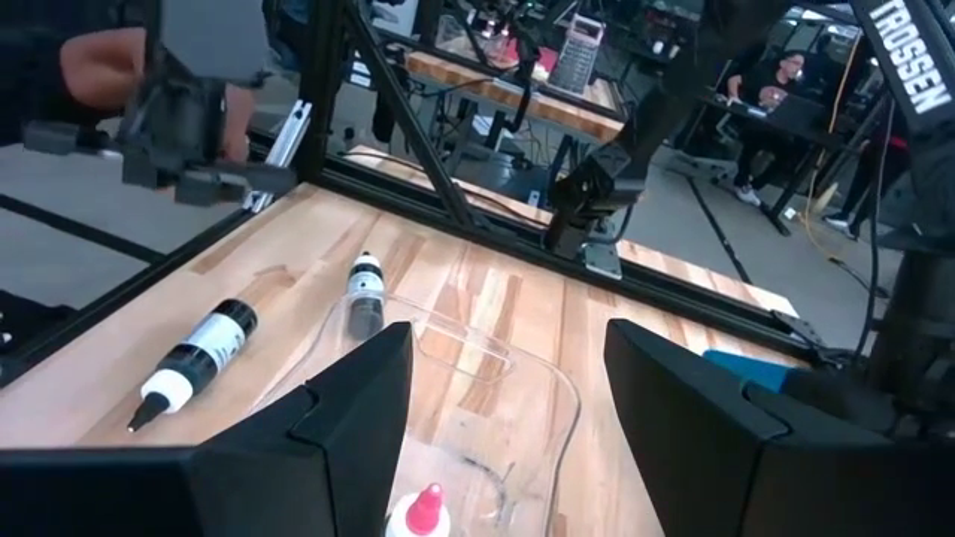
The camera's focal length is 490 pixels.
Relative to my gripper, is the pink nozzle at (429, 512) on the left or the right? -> left
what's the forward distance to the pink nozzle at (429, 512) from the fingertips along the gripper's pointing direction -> ~6.1cm
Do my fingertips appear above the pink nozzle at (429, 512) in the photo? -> yes
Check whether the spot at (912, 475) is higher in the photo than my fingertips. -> no
